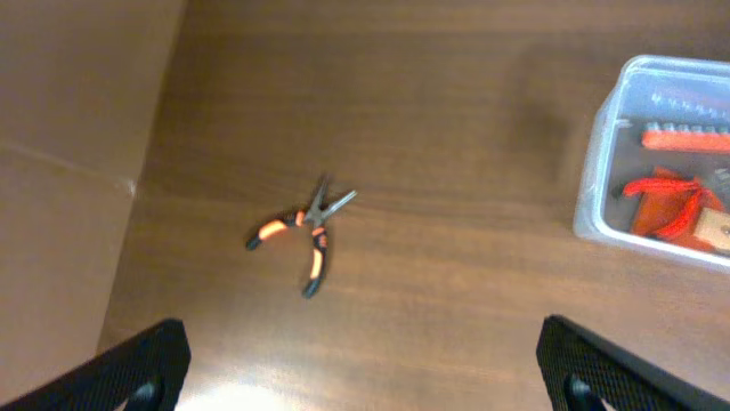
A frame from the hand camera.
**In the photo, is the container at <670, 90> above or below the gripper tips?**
The container at <670, 90> appears above the gripper tips in the photo.

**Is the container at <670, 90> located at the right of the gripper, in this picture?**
yes

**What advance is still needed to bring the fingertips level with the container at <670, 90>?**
11.7 in more.

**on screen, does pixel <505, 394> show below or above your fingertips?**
Pixel <505, 394> appears below the fingertips in the image.

